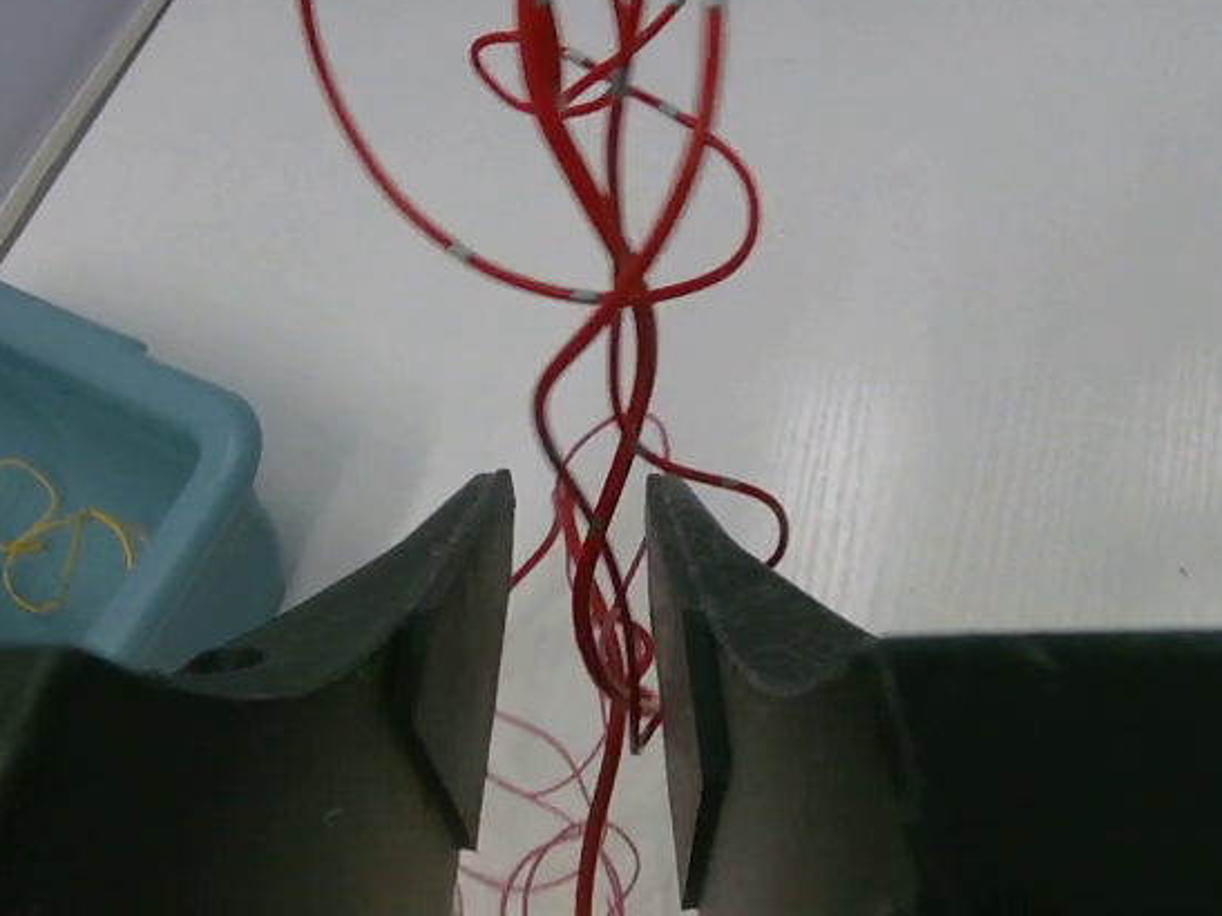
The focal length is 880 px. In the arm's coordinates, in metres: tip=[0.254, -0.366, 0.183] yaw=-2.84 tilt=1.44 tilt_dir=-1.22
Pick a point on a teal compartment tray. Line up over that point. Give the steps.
Teal compartment tray: at (21, 401)
Going straight down, the gripper lands at: (756, 696)
Gap right in the image ~ -0.342 m
Gap up in the image ~ 0.153 m
Image right, in the arm's axes = (cos(yaw), sin(yaw)) = (cos(-2.84), sin(-2.84)) = (-0.955, -0.297)
Image up, in the arm's axes = (-sin(yaw), cos(yaw)) = (0.297, -0.955)
Move = gap right * image right + gap up * image up = -0.342 * (-0.955, -0.297) + 0.153 * (0.297, -0.955) = (0.372, -0.045) m
Target = tip + move = (0.254, -0.366) + (0.372, -0.045) = (0.626, -0.411) m
Distance to move = sqrt(0.372**2 + (-0.045)**2) = 0.375 m
Lined up before moving (within 0.02 m)? 0.375 >= 0.02, so no
